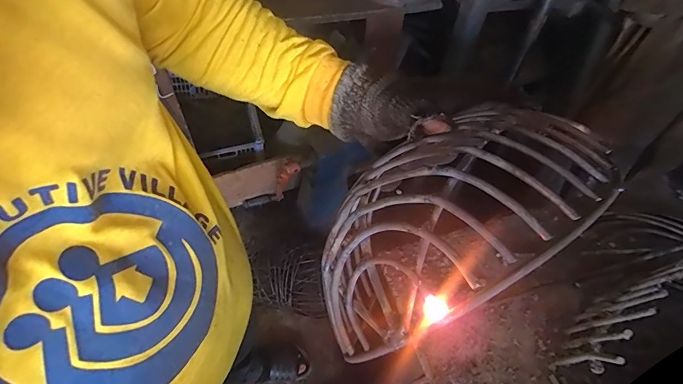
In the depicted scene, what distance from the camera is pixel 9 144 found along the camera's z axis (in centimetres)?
16.6

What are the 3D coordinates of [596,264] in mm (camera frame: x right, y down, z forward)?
(279, 80, 426)

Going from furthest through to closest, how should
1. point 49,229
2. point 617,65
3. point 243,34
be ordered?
point 617,65 > point 243,34 > point 49,229

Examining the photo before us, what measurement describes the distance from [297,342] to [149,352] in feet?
3.32

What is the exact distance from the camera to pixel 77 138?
19.1 cm

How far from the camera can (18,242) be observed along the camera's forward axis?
19.8cm

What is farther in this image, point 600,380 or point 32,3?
point 600,380

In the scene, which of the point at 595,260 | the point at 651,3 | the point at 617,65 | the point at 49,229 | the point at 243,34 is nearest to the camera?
the point at 49,229

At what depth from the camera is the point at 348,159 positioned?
122.2 cm

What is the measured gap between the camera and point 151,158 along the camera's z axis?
0.886 ft

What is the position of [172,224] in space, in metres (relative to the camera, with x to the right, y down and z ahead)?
(-0.118, 0.023, 0.271)

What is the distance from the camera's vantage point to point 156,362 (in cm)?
25.7

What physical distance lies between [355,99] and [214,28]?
0.14 metres

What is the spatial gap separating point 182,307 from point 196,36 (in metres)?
0.23

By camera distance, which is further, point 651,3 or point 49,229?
point 651,3

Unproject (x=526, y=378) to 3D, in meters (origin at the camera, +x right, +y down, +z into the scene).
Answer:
(0.167, 0.168, 0.351)

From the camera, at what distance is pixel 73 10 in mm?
172

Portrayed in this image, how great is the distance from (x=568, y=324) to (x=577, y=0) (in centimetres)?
89.6

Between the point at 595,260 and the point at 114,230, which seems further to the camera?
the point at 595,260

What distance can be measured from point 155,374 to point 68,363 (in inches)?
2.06

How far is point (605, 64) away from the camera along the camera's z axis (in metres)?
0.94

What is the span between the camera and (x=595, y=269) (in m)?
0.42

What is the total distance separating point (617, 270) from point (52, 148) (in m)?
0.50
